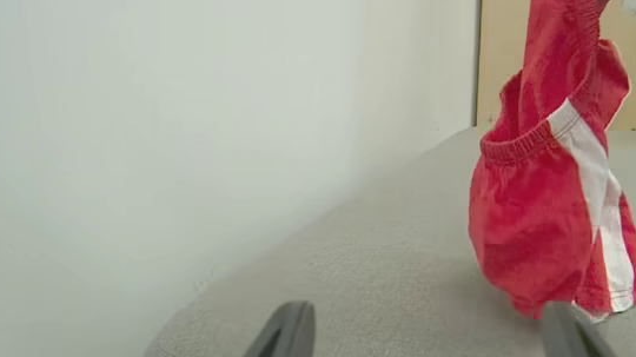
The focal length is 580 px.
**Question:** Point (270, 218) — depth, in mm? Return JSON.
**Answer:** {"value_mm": 1116}

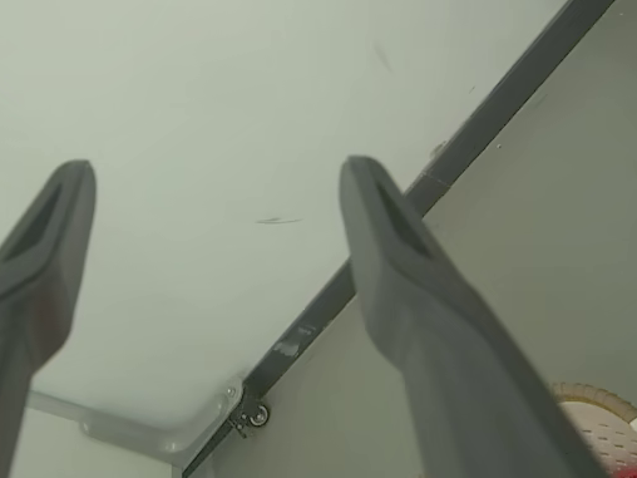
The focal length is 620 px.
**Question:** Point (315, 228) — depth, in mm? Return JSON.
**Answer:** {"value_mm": 916}

